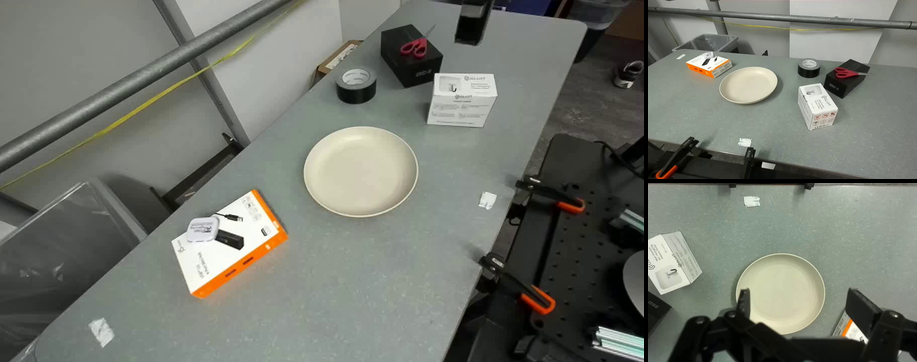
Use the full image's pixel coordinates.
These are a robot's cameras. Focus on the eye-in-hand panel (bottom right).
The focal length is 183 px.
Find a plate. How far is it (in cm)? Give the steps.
Position in the image: (786, 287)
Endpoints: (742, 273), (821, 310)
Apparent size = √((821 - 742)² + (310 - 273)²) = 87 px
True size ≈ 25.7 cm
Depth = focal length · true size / apparent size = 183 · 25.7 / 87 = 54.1 cm
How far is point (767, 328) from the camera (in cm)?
9.5
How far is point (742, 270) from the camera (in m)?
0.54
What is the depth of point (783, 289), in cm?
54.6
